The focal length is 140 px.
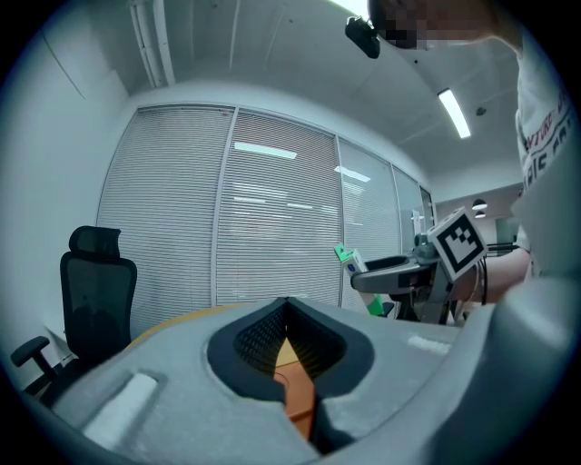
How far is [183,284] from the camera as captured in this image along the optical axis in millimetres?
781

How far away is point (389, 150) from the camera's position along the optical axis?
71.72 inches

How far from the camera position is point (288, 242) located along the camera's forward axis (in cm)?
107.0

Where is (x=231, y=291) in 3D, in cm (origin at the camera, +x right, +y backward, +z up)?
(-41.0, -88.8, -44.0)

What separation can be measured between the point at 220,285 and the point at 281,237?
1.886ft

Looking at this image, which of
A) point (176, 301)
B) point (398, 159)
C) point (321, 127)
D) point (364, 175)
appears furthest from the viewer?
point (398, 159)

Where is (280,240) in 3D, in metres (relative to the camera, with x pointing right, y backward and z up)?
(-0.073, -1.048, -0.075)

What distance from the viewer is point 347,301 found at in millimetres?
1211

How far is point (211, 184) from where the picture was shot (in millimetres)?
913

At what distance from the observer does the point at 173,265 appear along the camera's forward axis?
770 mm

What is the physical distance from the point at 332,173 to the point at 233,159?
94.1 cm

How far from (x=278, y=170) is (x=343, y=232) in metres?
0.821

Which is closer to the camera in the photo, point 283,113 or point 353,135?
point 283,113

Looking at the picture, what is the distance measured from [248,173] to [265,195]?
22.3 centimetres

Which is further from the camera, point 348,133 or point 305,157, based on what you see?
point 348,133

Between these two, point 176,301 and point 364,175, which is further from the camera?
point 364,175

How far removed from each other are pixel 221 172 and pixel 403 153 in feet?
10.354

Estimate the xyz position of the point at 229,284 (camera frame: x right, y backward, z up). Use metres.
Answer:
(-0.427, -0.889, -0.385)

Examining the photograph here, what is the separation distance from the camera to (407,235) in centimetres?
170.7

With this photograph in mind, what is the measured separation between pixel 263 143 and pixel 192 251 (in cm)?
103.5

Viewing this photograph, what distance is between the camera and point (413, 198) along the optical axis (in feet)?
6.313

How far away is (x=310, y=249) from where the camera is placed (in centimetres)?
113.0

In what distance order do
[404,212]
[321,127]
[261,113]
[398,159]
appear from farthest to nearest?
[398,159] > [404,212] > [321,127] > [261,113]
